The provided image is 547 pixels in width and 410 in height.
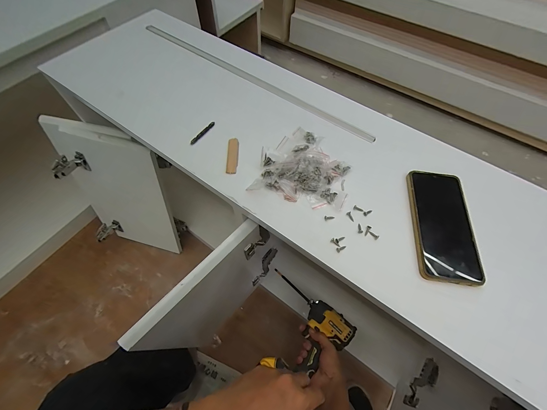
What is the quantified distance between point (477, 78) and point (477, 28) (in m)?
0.235

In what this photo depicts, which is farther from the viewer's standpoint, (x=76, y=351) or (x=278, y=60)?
(x=278, y=60)

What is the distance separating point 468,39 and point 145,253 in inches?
71.80

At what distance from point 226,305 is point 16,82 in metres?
0.765

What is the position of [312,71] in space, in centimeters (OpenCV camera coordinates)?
(26.6, -90.0, 167.0)

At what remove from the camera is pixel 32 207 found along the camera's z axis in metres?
0.851

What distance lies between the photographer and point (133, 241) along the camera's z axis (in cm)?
93.5

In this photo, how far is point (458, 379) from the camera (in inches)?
21.90

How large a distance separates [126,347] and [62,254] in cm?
80.5

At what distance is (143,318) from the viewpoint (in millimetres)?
343

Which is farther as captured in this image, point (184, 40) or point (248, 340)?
point (248, 340)

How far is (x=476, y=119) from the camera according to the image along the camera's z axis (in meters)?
1.393

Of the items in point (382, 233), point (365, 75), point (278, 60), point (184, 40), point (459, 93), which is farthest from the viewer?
point (278, 60)

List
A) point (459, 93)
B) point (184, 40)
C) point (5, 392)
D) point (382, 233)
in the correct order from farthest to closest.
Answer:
point (459, 93), point (5, 392), point (184, 40), point (382, 233)

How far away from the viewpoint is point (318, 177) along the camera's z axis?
0.392 metres

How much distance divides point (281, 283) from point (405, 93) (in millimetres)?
1434

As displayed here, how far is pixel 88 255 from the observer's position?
910 millimetres

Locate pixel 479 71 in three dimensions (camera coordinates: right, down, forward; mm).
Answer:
(1085, -705, 1303)

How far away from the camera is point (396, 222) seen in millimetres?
363

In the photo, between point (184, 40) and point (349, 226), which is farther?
point (184, 40)

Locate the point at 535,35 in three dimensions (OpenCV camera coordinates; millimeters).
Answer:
(1201, -777, 1135)

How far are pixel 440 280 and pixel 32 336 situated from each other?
109.8 centimetres

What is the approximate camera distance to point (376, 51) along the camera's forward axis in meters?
1.472
